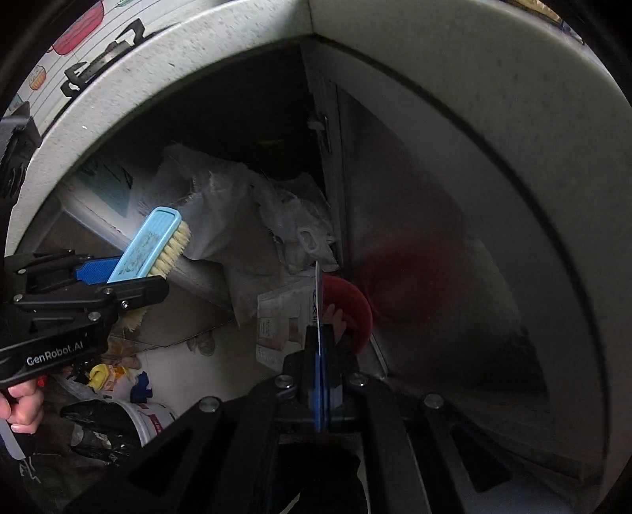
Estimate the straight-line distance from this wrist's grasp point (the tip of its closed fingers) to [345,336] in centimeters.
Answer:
62.1

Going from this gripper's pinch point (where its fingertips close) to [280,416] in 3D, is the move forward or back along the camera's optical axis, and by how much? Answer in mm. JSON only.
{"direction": "back", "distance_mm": 65}

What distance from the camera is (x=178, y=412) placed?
71.5cm

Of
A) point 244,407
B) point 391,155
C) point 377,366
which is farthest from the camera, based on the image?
point 377,366

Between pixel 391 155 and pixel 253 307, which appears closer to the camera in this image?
pixel 391 155

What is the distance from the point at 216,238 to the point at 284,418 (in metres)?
0.43

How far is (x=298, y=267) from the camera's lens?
2.278 feet

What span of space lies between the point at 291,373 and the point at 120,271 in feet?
0.47

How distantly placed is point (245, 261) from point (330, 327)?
527mm

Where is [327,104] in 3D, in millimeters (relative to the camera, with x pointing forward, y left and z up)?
(214, -10, 177)

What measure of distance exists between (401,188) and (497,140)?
12.0 cm

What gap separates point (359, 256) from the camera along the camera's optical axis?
44.2 centimetres

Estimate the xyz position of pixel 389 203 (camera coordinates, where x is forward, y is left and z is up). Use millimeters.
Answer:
(209, -66, 61)

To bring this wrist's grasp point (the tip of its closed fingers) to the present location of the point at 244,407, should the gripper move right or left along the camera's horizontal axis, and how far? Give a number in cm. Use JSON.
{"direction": "left", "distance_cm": 2.3}

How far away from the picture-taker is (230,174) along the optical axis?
13.78 inches

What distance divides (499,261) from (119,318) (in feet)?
0.63

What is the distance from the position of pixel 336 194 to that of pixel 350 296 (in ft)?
1.01

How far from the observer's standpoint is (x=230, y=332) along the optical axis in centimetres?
81.7

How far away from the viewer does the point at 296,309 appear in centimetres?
14.6

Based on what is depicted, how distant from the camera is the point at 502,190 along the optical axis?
64mm

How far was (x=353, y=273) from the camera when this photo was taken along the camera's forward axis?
575mm

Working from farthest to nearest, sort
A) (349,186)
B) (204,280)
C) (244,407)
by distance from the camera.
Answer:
1. (204,280)
2. (349,186)
3. (244,407)

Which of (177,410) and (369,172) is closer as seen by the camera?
(369,172)

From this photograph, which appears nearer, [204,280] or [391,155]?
[391,155]

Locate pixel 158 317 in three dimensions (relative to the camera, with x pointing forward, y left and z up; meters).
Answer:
(0.559, 0.451, -0.135)

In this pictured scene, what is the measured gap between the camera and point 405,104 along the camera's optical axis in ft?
0.31

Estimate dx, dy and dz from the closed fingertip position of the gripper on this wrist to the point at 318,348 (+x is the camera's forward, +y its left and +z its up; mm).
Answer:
(-28, 1, 2)
